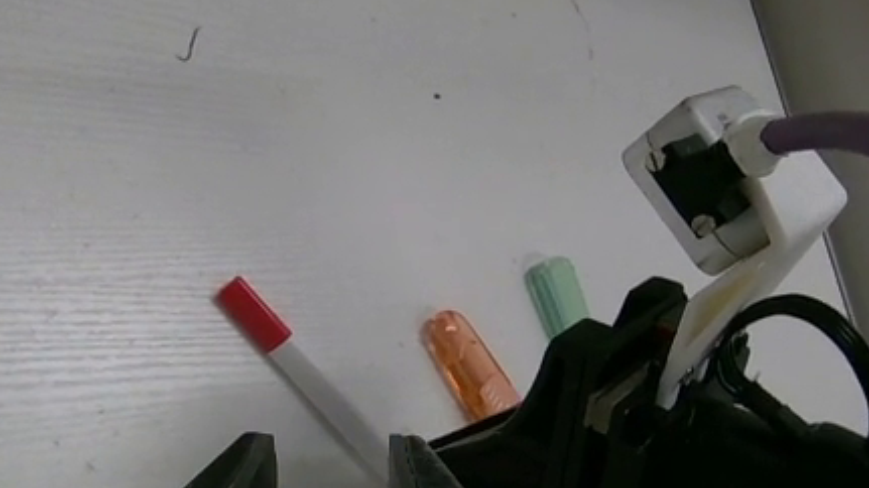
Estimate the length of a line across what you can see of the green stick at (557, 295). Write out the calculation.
Real size ~ 2.7 cm
Edges: (532, 306), (580, 285)
Apparent size = sqrt((580 - 532)**2 + (306 - 285)**2) = 52 px
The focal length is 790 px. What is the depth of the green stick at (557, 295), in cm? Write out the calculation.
Distance = focal length * real size / apparent size = 790 * 2.7 / 52 = 41.0 cm
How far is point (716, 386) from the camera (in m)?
0.21
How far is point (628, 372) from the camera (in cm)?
21.1
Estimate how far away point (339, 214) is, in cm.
34.6
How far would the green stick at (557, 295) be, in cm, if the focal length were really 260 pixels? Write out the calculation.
Distance = focal length * real size / apparent size = 260 * 2.7 / 52 = 13.5 cm
